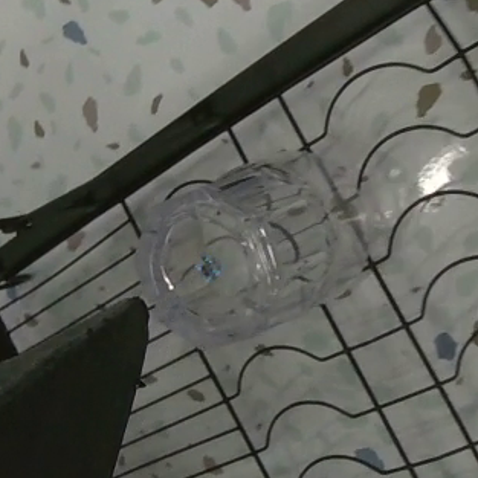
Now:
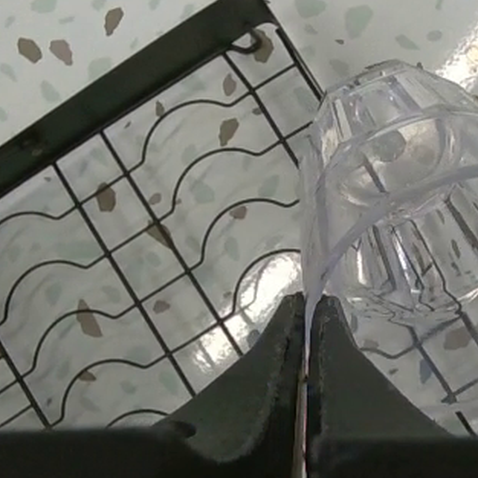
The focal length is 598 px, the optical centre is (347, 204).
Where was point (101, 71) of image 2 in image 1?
[282, 18]
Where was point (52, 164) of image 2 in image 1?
[227, 130]
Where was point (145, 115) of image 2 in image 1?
[331, 73]
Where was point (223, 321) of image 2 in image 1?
[409, 320]
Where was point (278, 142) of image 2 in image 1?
out of view
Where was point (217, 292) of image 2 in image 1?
[404, 287]
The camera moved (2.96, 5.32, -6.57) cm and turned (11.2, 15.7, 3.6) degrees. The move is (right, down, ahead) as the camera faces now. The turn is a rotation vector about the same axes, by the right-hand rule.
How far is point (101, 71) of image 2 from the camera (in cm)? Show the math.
Same point in image 1: (282, 18)
Lens distortion: small
Without the rotation = (282, 18) rotated by (-11.2, -15.7, -3.6) degrees = (104, 142)
Parallax in y = 142 - 71 = 71 px
Pixels from centre = 142 - 204 = -62 px
Depth = (focal length · move down - pixels from centre · move ahead) / parallax = (598 · 5.32 - (-62) · (-6.57)) / 71 = (3181.36 - 407.34) / 71 = 2774.02 / 71 = 39.1 cm
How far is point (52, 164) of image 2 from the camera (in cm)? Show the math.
Same point in image 1: (227, 130)
Lens distortion: small
Without the rotation = (227, 130) rotated by (-11.2, -15.7, -3.6) degrees = (41, 260)
Parallax in y = 260 - 164 = 96 px
Pixels from centre = 260 - 204 = 56 px
Depth = (focal length · move down - pixels from centre · move ahead) / parallax = (598 · 5.32 - 56 · (-6.57)) / 96 = (3181.36 - (-367.92)) / 96 = 3549.28 / 96 = 37.0 cm
